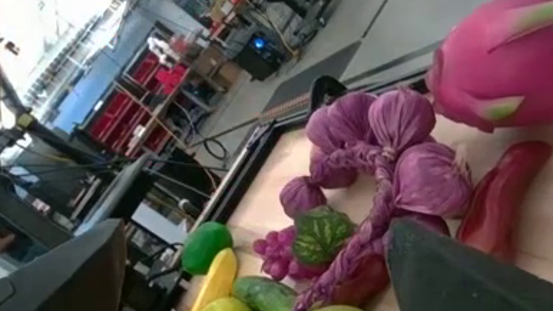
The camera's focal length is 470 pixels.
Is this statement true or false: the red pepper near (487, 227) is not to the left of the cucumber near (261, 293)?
true
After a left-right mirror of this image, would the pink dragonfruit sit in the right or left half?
left
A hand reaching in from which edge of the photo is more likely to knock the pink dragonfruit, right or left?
right
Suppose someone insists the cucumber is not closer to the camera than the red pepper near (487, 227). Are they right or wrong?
right
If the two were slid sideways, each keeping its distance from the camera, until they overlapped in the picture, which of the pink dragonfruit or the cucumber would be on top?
the pink dragonfruit
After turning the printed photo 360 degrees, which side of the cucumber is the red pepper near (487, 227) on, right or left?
right
